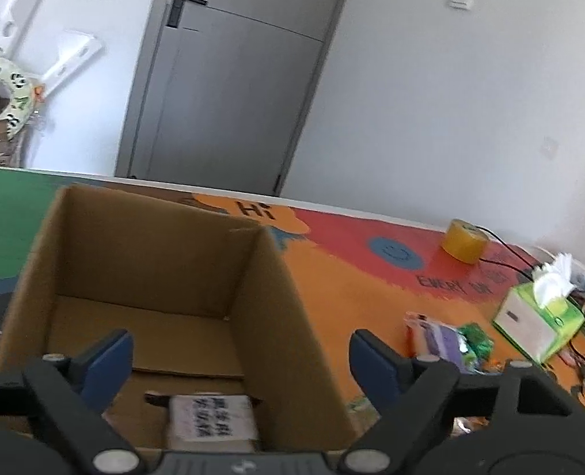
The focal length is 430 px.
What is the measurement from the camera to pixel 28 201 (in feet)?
1.36

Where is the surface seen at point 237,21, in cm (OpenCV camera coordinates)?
(-22.6, -96.7, 174.5)

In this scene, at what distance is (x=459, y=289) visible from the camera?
23.59 inches

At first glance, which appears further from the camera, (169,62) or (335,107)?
(335,107)

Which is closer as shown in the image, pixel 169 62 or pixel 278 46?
pixel 169 62

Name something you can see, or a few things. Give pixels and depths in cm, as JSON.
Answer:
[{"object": "cardboard box", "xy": [155, 277], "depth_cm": 31.7}]

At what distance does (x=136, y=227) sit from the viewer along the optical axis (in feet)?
0.97

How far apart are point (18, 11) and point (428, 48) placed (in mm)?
1562

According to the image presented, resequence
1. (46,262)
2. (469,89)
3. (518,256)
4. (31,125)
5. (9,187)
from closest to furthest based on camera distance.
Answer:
1. (46,262)
2. (9,187)
3. (518,256)
4. (469,89)
5. (31,125)

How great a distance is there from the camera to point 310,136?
205.0cm

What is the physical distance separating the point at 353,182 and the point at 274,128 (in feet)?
1.99

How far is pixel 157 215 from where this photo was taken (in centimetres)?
29.5

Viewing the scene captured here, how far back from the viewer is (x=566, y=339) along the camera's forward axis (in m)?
0.50

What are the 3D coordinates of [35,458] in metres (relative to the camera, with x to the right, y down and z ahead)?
(-0.039, 0.035, 0.052)

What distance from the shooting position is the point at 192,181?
81.73 inches

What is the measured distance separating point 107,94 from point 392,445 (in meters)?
1.93

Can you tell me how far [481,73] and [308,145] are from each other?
3.396 ft

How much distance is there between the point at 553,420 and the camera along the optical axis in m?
0.07
